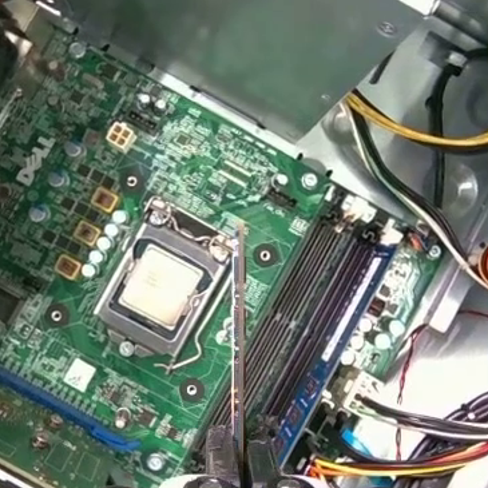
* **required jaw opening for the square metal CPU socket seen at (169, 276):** 4.6cm
